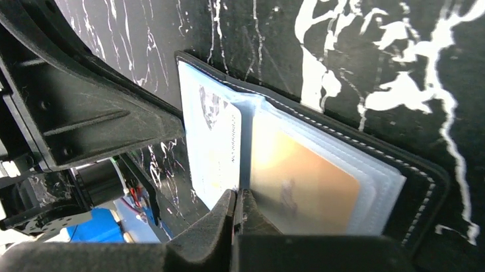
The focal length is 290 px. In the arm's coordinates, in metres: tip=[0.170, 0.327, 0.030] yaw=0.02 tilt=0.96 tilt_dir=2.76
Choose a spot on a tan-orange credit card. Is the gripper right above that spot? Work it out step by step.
Tan-orange credit card: pixel (304, 191)
Where the gripper would land: (260, 183)
Gap right in the image ≈ 0.036 m
Gap up in the image ≈ 0.021 m (measured in the arm's xy plane; from this camera angle, the point appears below the landing spot)
Image right, in the arm's axes = (cos(yaw), sin(yaw)) = (cos(0.02), sin(0.02)) = (1.000, 0.020)
Image up, in the arm's axes = (-sin(yaw), cos(yaw)) = (-0.020, 1.000)
Move = gap right × image right + gap up × image up = 0.036 × (1.000, 0.020) + 0.021 × (-0.020, 1.000) = (0.036, 0.022) m
New position = tip + move = (0.170, 0.327) + (0.036, 0.022) = (0.206, 0.349) m
Distance to move = √(0.036² + 0.022²) = 0.042 m
Lined up (within 0.02 m)? 0.042 ≥ 0.02, so no
